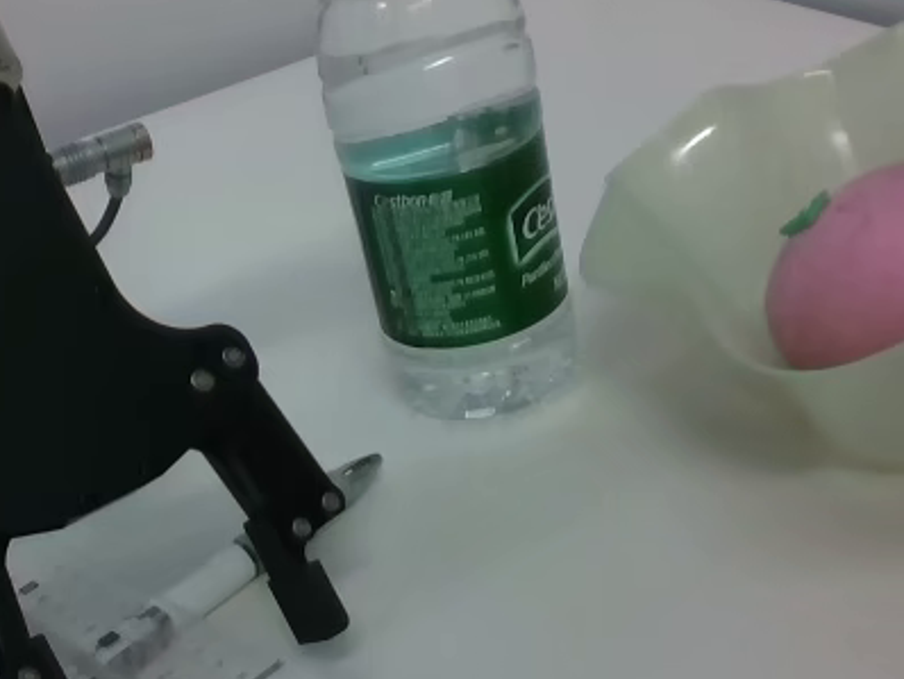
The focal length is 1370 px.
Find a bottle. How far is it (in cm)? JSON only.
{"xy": [450, 162], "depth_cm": 37.9}
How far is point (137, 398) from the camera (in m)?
0.28
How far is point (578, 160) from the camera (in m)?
0.58
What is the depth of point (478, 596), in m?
0.36
